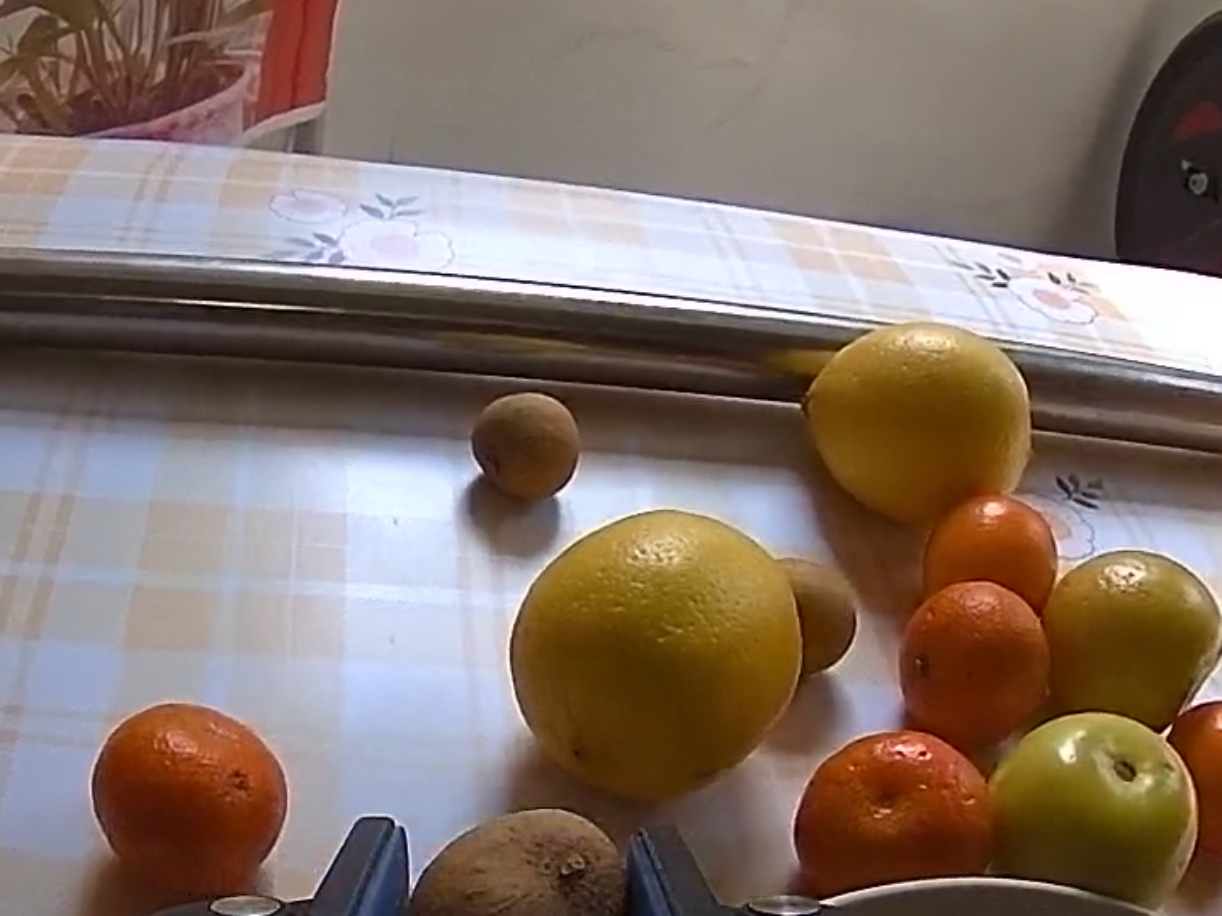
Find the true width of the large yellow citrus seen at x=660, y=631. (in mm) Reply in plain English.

About 53 mm, judging by the image.

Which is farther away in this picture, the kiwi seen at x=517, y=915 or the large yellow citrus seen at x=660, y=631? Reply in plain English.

I'd go with the large yellow citrus.

